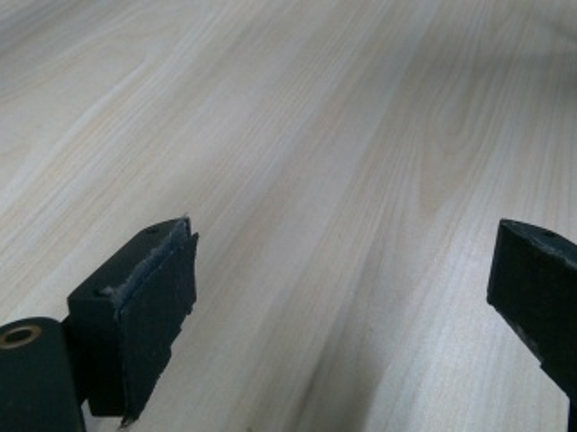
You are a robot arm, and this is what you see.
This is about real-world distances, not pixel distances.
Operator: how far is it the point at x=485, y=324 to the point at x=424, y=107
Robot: Approximately 114mm.
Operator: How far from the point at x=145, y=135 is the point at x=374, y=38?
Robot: Approximately 143mm.
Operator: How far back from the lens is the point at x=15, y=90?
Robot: Approximately 186mm.
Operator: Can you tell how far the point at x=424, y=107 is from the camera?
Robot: Approximately 201mm.
